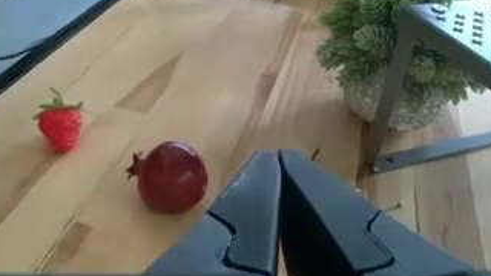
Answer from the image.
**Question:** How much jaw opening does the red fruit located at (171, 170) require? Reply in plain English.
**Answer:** Looks like 4.4 cm.

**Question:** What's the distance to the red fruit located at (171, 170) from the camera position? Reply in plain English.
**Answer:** I'd estimate 32.2 cm.

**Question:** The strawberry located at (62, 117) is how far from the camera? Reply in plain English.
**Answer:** The depth is 37.5 cm.

